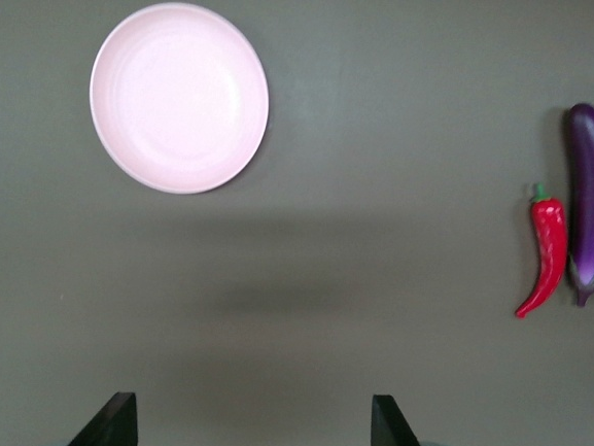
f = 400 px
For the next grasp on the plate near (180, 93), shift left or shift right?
left

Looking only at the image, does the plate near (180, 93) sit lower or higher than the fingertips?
higher

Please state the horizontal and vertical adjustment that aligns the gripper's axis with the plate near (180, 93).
left by 11 cm; up by 22 cm

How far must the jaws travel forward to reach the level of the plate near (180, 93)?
approximately 31 cm

